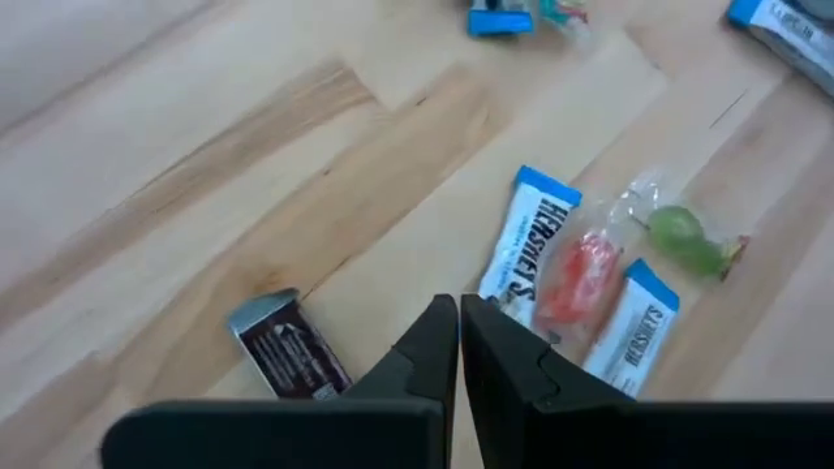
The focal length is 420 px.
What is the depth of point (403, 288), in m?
0.194
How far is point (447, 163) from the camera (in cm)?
20.9
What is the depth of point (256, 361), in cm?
17.5
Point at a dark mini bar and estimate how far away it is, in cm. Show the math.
Position in the image: (287, 347)
Opposite edges: (258, 368), (317, 333)
Span in the image = √((317 - 258)² + (368 - 333)²) = 69 px
True span ≈ 2.8 cm
Distance = focal length × true span / span in the image = 420 × 2.8 / 69 = 17.0 cm
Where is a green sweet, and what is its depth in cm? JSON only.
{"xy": [684, 235], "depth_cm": 22.2}
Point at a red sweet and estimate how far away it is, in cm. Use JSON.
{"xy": [581, 276], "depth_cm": 20.2}
